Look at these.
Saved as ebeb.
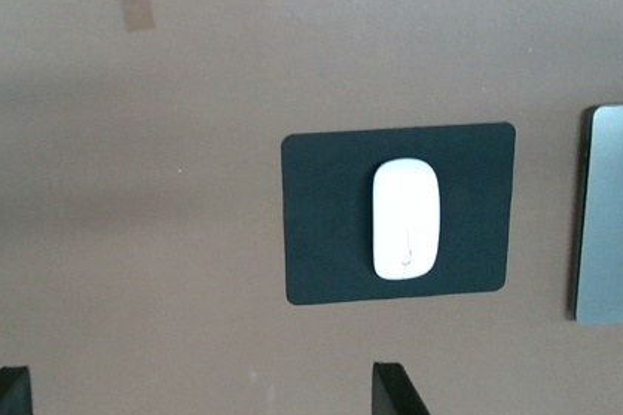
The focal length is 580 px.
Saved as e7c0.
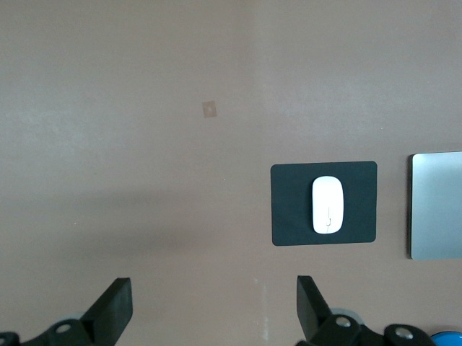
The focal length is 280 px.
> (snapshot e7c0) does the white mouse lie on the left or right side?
Right
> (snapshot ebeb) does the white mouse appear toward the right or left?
Right
